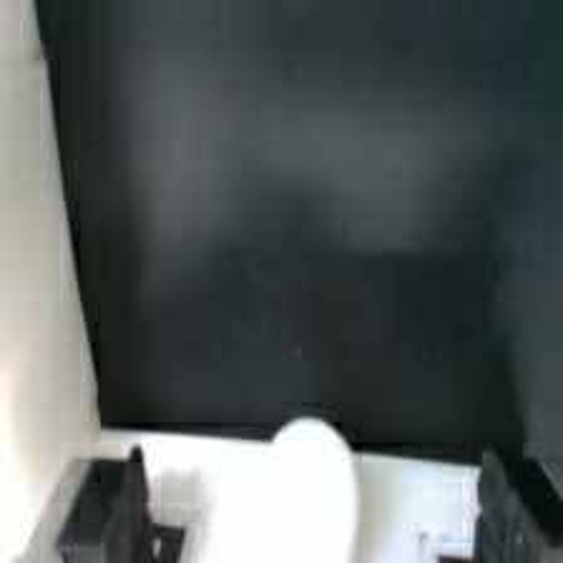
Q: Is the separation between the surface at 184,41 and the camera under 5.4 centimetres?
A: no
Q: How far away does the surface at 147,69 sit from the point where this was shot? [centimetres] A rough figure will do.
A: approximately 8 centimetres
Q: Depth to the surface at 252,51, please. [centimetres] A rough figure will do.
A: approximately 8 centimetres
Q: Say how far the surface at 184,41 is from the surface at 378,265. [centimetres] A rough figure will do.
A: approximately 5 centimetres
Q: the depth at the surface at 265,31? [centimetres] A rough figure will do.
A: approximately 8 centimetres
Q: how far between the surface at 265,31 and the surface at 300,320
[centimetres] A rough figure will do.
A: approximately 4 centimetres
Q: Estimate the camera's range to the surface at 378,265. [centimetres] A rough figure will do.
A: approximately 9 centimetres
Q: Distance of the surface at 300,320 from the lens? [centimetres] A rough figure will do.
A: approximately 10 centimetres
